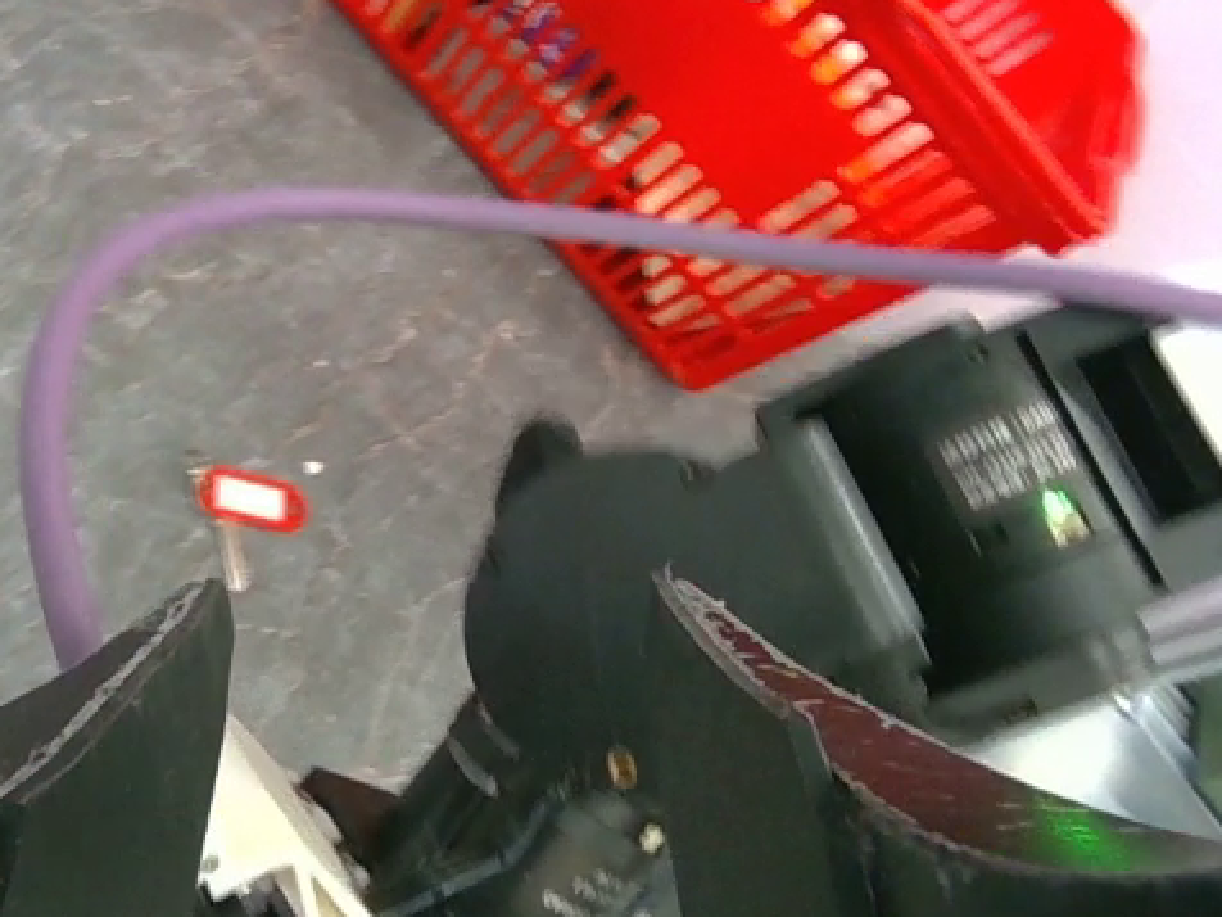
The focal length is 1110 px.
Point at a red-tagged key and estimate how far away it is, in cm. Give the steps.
Pixel: (252, 499)
Edges: (198, 487), (305, 513)
Size in the image = √((305 - 198)² + (513 - 487)²) = 110 px
True size ≈ 4.6 cm
Distance from the camera = focal length · true size / size in the image = 1110 · 4.6 / 110 = 46.4 cm
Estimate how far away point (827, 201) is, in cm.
53.0
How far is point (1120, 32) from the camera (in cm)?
66.8
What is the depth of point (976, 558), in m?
0.221
